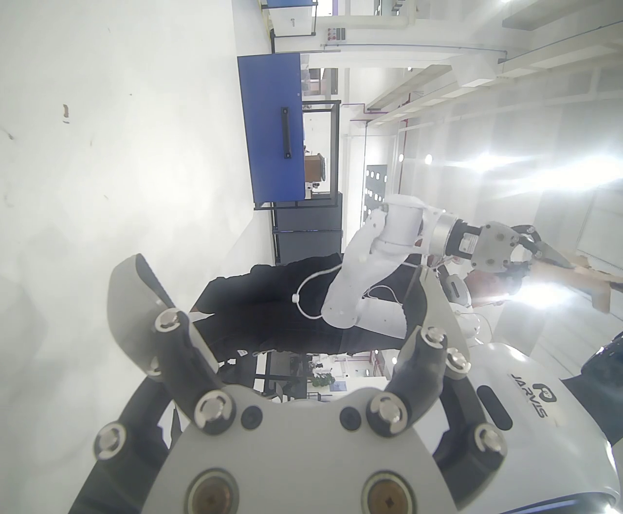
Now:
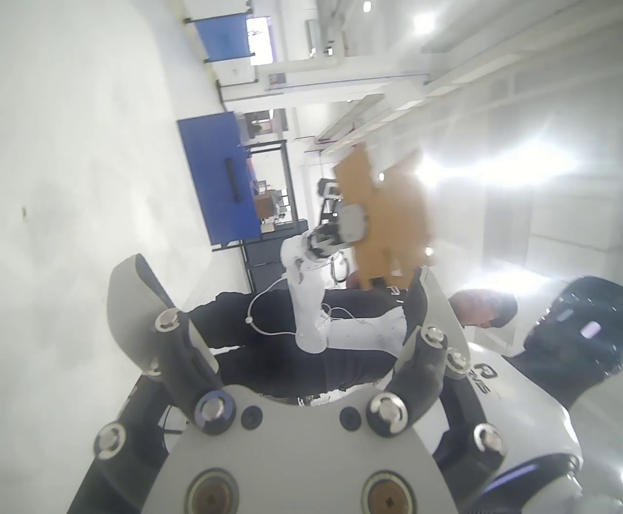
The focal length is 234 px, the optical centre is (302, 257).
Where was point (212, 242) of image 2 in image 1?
[254, 201]
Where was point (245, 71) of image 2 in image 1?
[303, 22]
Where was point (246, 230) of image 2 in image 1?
[290, 193]
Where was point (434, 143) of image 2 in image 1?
[497, 130]
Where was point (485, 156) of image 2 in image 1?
[551, 154]
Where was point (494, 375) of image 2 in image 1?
[553, 399]
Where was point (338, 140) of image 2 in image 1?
[390, 112]
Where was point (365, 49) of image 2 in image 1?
[439, 13]
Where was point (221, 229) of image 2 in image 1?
[266, 188]
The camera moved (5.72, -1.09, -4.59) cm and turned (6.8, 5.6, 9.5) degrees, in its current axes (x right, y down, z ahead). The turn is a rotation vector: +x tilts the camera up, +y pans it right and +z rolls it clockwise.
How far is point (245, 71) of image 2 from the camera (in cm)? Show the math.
In image 1: (303, 22)
Lens distortion: too large to triangulate
Depth by eye ~ 477.6 cm
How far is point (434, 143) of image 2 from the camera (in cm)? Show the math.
In image 1: (497, 130)
Lens distortion: too large to triangulate
Depth by eye ~ 502.0 cm
